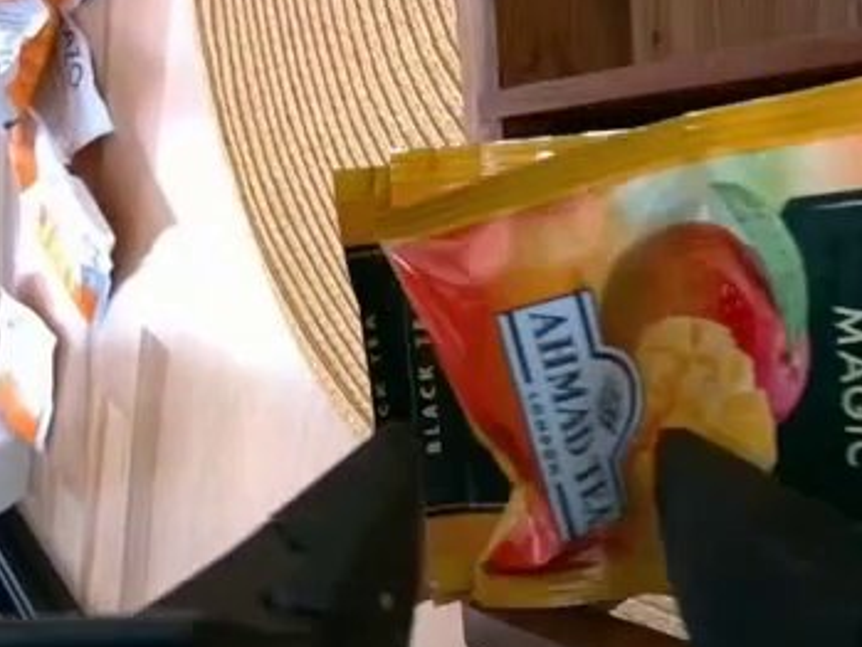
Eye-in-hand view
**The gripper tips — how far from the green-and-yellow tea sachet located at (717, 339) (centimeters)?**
2.8 centimetres

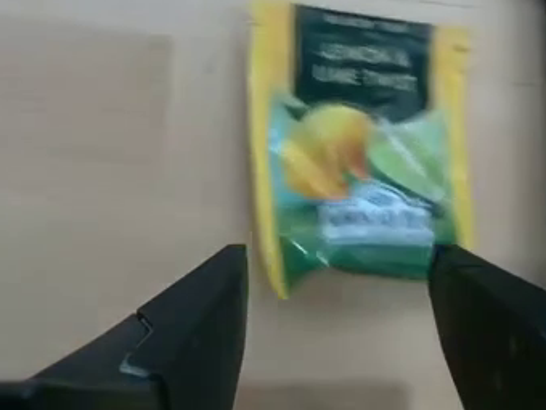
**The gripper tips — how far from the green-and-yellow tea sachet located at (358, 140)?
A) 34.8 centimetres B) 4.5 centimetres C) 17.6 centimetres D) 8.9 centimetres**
B)

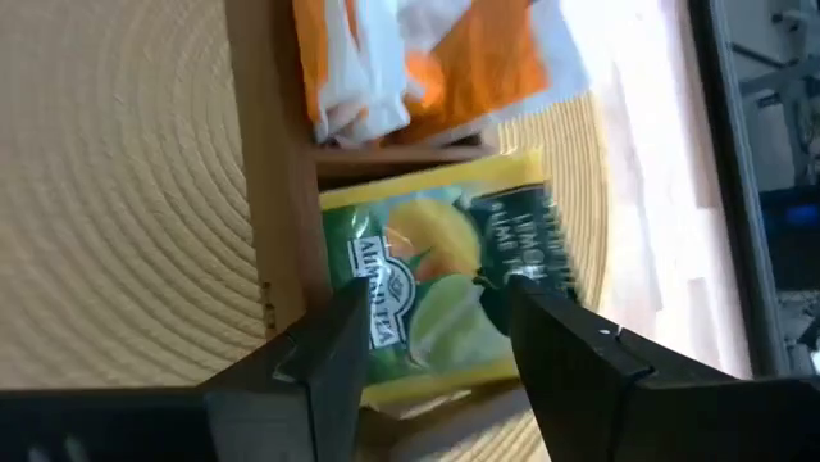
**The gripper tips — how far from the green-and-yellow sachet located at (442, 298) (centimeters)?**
0.7 centimetres

